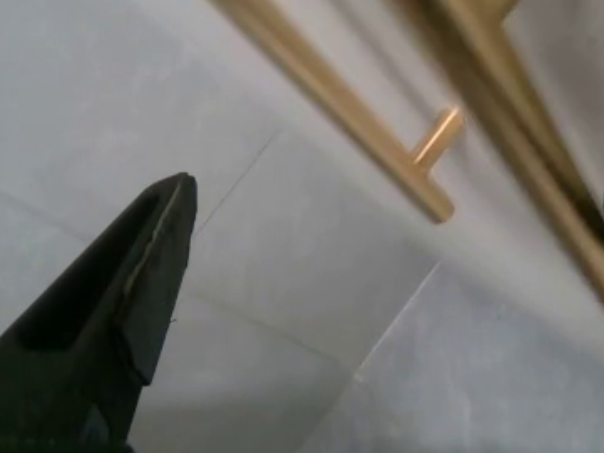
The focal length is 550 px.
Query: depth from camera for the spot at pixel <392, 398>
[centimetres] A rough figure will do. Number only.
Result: 81
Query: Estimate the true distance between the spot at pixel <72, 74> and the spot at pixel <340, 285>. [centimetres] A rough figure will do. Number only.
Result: 44
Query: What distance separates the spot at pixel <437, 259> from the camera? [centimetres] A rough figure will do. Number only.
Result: 85
